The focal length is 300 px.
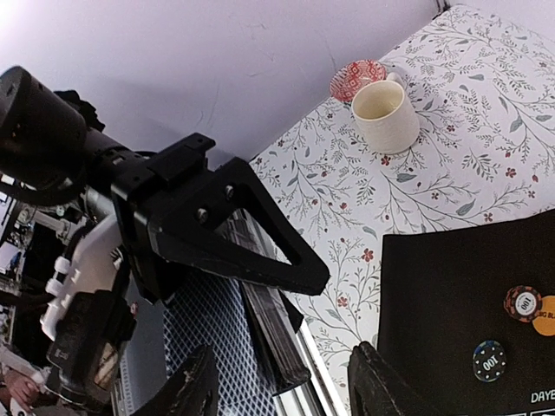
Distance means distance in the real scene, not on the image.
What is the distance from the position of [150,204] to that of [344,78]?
54.5cm

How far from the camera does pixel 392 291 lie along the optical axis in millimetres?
362

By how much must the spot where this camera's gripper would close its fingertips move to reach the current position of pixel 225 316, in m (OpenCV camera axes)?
(-0.026, 0.000, 0.038)

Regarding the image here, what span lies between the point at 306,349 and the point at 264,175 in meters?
0.36

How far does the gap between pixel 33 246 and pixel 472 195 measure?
13.194 feet

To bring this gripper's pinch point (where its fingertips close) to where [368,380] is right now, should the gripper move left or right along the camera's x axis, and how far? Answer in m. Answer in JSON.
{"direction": "right", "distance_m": 0.026}

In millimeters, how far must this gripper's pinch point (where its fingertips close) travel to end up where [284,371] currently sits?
18

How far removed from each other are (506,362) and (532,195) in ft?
0.73

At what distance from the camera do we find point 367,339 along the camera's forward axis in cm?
35.8

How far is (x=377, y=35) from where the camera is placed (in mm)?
605

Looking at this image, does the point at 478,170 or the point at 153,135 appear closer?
the point at 478,170

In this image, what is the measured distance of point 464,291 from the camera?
31.1cm

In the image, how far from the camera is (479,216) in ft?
1.12

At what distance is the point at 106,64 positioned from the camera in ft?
1.53

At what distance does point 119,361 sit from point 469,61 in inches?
25.90

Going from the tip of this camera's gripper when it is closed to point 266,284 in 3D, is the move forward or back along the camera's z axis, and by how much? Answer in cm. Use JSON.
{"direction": "forward", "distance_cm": 3.2}

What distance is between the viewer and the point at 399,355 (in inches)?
12.49

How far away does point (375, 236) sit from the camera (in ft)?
1.39

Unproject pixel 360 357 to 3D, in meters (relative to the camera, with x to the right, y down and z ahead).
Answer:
(0.026, 0.049, 0.085)

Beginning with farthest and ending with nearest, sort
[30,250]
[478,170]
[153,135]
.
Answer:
[30,250] > [153,135] > [478,170]

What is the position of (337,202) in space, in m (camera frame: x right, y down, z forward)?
(0.098, -0.007, 0.489)

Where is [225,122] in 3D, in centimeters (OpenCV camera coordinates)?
(-12.5, -19.2, 65.4)

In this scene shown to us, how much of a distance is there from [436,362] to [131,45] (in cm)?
71.1

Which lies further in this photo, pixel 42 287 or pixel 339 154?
pixel 42 287

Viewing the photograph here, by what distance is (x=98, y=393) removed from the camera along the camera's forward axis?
0.299ft

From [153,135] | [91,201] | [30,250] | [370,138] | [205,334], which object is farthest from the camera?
[30,250]

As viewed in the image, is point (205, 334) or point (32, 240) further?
point (32, 240)
